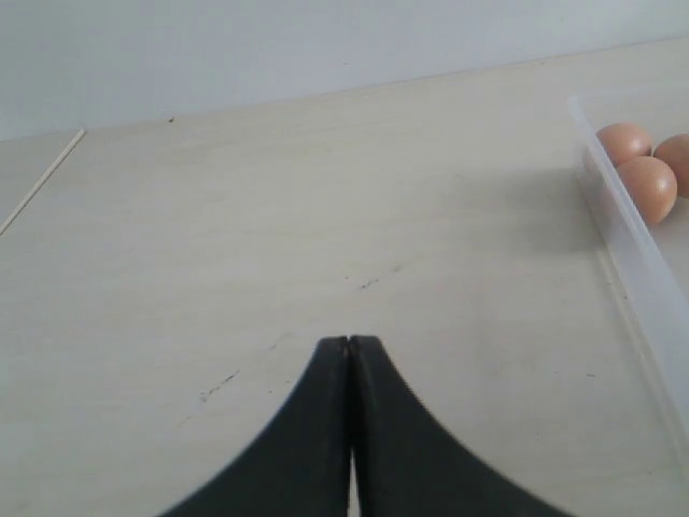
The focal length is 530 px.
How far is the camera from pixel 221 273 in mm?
408

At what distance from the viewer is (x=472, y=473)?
0.223 ft

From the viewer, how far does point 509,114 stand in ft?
1.774

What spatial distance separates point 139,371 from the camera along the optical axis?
34.2 cm

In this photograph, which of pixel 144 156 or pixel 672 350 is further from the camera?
pixel 144 156

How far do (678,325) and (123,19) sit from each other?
61.2 cm

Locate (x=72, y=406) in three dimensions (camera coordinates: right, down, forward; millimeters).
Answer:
(-165, 105, 327)

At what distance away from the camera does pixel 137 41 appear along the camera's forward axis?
622 millimetres

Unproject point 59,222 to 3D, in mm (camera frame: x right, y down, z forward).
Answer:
(-269, -12, 509)

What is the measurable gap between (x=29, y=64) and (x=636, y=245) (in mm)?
672

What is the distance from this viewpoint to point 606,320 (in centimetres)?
31.6

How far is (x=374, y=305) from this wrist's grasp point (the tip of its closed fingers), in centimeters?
23.8

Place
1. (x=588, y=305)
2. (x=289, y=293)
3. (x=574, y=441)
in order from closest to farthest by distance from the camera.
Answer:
(x=574, y=441)
(x=588, y=305)
(x=289, y=293)

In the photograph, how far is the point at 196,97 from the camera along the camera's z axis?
26.08 inches

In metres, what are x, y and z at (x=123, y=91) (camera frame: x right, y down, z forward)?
(-0.270, -0.177, 0.658)

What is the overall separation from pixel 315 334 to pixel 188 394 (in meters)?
0.084

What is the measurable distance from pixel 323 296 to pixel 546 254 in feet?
0.516

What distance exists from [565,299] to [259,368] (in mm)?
195

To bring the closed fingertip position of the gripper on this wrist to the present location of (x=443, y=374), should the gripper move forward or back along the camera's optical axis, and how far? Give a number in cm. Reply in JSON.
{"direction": "forward", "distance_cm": 18.4}

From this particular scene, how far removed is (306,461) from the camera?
0.070m

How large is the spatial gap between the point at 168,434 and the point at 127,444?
0.90 inches

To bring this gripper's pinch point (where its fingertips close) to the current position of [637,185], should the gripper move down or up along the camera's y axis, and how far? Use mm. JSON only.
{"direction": "up", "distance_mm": 64}

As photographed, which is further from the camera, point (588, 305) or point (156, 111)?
point (156, 111)

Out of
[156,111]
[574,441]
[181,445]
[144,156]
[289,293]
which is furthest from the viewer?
[156,111]

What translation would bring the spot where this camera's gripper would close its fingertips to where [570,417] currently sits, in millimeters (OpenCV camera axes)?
(113, 61, 151)

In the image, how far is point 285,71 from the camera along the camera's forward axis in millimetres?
641
